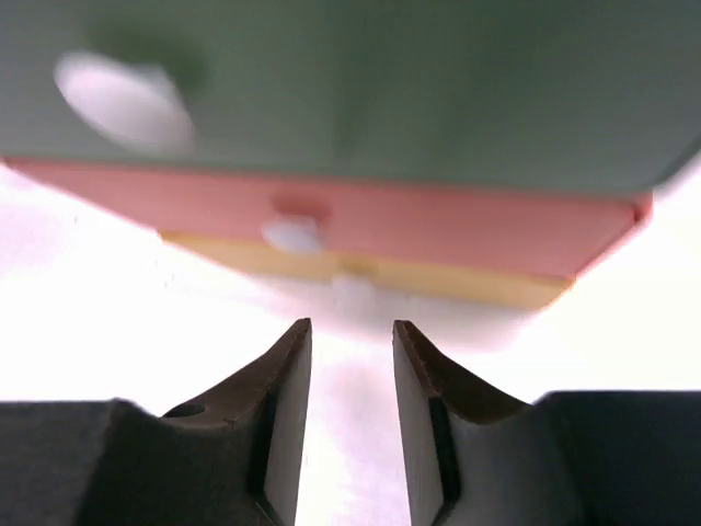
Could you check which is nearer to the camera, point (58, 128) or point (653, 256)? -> point (58, 128)
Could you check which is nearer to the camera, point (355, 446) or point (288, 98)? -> point (288, 98)
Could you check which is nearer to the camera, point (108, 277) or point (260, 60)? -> point (260, 60)
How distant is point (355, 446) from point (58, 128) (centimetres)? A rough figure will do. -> roughly 19 centimetres
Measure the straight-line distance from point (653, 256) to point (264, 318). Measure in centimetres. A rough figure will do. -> roughly 21 centimetres
